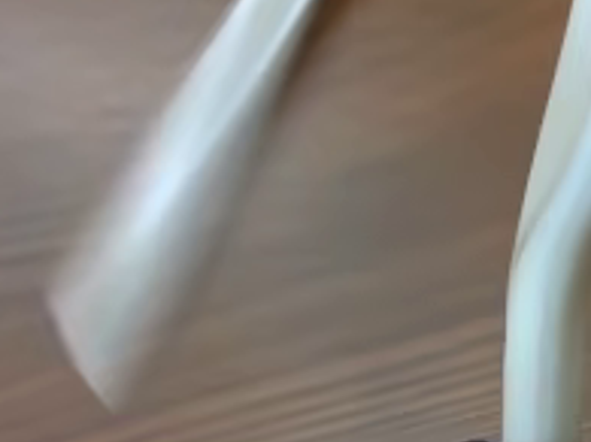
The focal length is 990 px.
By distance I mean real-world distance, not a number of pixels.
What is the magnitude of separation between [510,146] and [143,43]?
0.185ft

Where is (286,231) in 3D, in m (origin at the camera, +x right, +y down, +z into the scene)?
(-0.001, 0.001, 0.151)

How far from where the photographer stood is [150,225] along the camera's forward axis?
16.1cm

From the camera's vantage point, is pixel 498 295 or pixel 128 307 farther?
pixel 128 307

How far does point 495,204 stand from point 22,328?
86 millimetres

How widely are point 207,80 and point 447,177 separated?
38 millimetres

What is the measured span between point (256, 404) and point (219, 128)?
0.147 ft

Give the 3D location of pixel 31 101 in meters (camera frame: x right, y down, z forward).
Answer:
(-0.039, -0.019, 0.163)

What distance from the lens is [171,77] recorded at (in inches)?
5.93

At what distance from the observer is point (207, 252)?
15.8cm

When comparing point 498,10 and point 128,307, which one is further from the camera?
point 128,307

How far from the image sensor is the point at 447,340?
0.145 metres

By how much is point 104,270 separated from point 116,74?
33 mm

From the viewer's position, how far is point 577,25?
0.393 ft

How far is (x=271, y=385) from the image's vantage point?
161 mm

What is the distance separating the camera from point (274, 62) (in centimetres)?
14.2

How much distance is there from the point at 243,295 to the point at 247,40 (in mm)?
40

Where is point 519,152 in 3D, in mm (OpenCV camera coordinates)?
(30, -9, 130)

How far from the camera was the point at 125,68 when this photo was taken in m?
0.154

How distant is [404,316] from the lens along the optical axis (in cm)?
14.6
